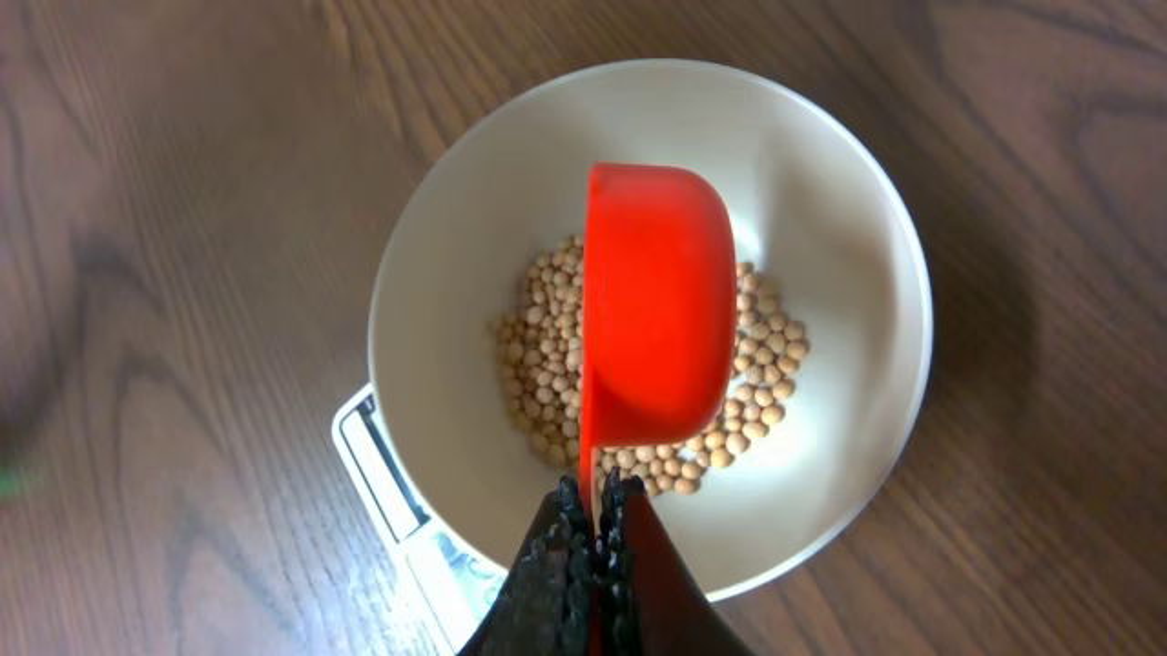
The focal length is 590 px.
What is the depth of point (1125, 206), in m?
0.239
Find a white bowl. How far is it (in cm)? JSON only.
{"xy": [699, 117], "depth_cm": 20.2}
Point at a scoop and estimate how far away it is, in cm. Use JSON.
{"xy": [659, 248], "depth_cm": 10.3}
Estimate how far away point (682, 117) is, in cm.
20.5
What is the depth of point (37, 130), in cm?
43.1
